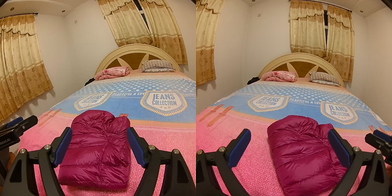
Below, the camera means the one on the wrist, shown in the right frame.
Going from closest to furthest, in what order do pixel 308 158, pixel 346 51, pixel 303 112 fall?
pixel 308 158, pixel 303 112, pixel 346 51

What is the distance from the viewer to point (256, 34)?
174.9 centimetres

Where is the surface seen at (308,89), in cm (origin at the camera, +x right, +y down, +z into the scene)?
(18.6, -11.1, 119.6)

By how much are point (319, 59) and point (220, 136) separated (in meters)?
2.00

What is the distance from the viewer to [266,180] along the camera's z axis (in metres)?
0.19

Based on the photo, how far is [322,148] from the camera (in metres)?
0.26

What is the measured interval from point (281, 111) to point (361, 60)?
228.9 cm

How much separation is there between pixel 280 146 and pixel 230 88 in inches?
79.93

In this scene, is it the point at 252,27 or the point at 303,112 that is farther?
the point at 252,27

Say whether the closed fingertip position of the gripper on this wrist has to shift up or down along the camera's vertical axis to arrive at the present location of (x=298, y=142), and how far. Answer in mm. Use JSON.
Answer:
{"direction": "down", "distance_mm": 102}

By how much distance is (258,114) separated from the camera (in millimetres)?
555

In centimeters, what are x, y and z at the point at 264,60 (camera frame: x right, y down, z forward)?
(-67.6, -87.8, 196.5)

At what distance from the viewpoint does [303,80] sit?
69.73 inches

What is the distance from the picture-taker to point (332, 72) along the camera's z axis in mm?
1842

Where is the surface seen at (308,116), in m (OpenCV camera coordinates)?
(0.096, 0.120, 0.586)

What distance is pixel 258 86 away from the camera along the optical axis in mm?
1149

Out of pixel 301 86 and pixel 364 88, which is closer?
pixel 301 86

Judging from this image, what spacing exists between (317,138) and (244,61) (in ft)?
7.92

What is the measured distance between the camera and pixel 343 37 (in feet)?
5.09

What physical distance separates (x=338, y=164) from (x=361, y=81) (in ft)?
7.71

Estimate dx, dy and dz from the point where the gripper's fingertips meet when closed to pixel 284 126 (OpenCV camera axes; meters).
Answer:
(-0.025, 0.065, 0.200)

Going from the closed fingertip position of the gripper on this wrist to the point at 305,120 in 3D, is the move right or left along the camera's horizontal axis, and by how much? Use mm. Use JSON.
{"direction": "right", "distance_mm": 53}

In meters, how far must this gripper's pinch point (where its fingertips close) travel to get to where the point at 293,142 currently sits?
0.18

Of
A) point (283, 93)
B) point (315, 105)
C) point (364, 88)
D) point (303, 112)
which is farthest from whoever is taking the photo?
point (364, 88)

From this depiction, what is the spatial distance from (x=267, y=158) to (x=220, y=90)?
5.831ft

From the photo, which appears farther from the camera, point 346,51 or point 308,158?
point 346,51

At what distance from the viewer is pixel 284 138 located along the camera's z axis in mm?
284
